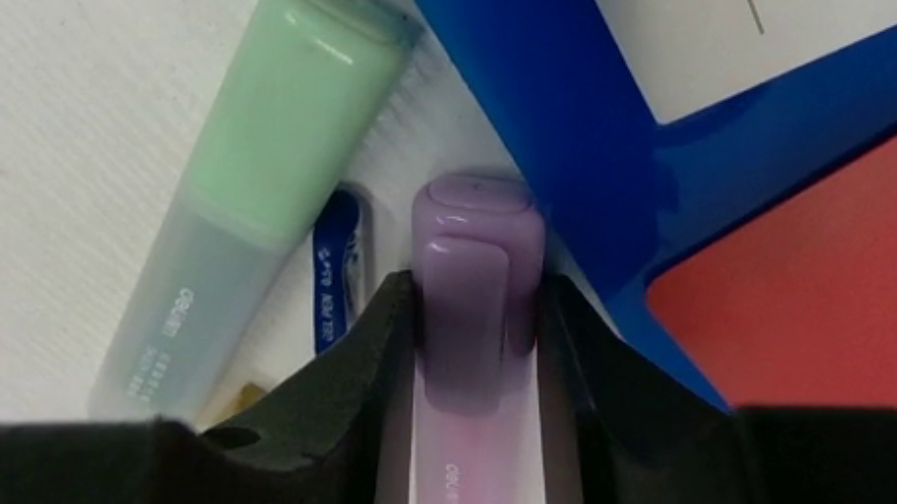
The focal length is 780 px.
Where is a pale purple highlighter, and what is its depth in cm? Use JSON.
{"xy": [478, 227], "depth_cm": 12.9}
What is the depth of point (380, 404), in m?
0.087
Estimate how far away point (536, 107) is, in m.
0.122
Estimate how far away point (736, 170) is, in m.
0.124
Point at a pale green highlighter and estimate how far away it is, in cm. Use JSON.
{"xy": [321, 56], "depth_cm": 11.2}
